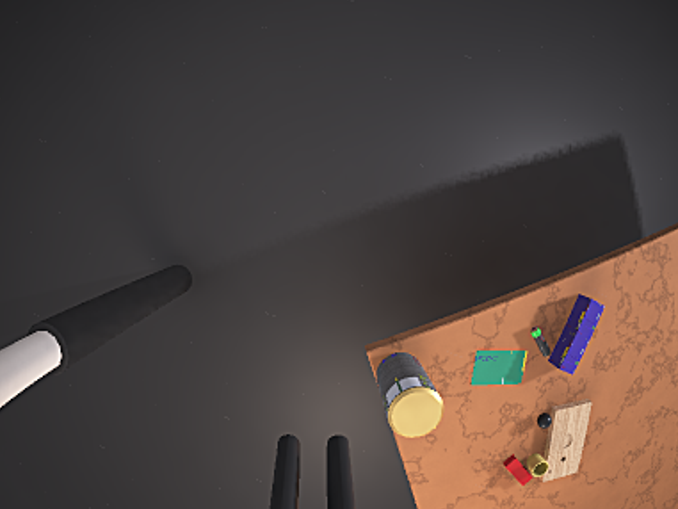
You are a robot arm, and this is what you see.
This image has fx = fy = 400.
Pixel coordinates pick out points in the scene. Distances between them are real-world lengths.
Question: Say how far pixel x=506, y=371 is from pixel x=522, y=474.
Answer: 8.0 inches.

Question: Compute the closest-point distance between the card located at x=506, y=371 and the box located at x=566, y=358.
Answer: 1.6 inches.

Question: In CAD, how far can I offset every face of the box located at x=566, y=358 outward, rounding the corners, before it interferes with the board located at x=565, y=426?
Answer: 2.8 inches.

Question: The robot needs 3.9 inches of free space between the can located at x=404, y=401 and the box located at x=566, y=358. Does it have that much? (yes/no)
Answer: Yes.

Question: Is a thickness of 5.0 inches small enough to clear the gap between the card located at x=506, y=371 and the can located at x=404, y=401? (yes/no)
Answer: No.

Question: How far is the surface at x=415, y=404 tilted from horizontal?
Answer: 0 deg.

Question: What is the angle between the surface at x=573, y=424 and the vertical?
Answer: 89 deg.

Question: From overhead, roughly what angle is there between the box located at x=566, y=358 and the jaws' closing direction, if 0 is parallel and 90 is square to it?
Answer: 69 deg.

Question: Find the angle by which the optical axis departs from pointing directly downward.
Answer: 7 deg.

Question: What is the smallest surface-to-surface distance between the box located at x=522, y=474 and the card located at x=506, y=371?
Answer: 5.2 inches.

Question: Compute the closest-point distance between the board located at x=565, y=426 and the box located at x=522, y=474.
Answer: 0.9 inches.

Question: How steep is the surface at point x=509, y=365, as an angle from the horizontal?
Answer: 0 deg.

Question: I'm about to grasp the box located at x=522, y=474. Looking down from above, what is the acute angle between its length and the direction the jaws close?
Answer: 46 deg.

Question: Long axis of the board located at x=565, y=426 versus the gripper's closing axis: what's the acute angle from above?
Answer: 83 deg.

